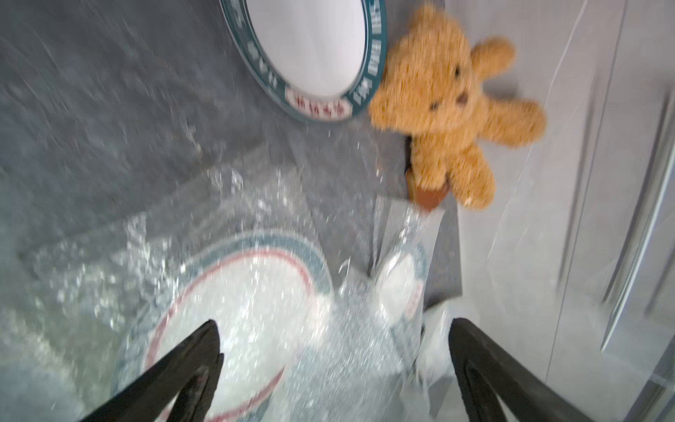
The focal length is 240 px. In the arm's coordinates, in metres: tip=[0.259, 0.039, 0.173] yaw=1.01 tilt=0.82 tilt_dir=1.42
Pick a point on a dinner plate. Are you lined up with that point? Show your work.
Dinner plate: at (313, 46)
Going straight down, the gripper lands at: (209, 245)
Error right in the picture ≈ 0.104 m
Error up in the picture ≈ 0.173 m
Picture right, in the arm's axes = (cos(yaw), sin(yaw)) = (cos(1.01), sin(1.01)) = (0.532, 0.847)
Picture up, in the arm's axes = (-sin(yaw), cos(yaw)) = (-0.847, 0.532)
Move = error right × picture right + error up × picture up = 0.104 × (0.532, 0.847) + 0.173 × (-0.847, 0.532) = (-0.091, 0.180) m
Goal = tip + move = (0.259, 0.039) + (-0.091, 0.180) = (0.168, 0.219) m
Distance to move = √((-0.091)² + 0.180²) = 0.202 m
Lined up (within 0.02 m)? 0.202 ≥ 0.02, so no
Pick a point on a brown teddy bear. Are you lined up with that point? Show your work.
Brown teddy bear: at (430, 100)
Going straight down, the gripper lands at: (209, 245)
Error right in the picture ≈ 0.228 m
Error up in the picture ≈ 0.134 m
Picture right, in the arm's axes = (cos(yaw), sin(yaw)) = (cos(1.01), sin(1.01)) = (0.532, 0.847)
Picture up, in the arm's axes = (-sin(yaw), cos(yaw)) = (-0.847, 0.532)
Move = error right × picture right + error up × picture up = 0.228 × (0.532, 0.847) + 0.134 × (-0.847, 0.532) = (0.008, 0.264) m
Goal = tip + move = (0.259, 0.039) + (0.008, 0.264) = (0.267, 0.303) m
Distance to move = √(0.008² + 0.264²) = 0.264 m
Lined up (within 0.02 m)? 0.264 ≥ 0.02, so no
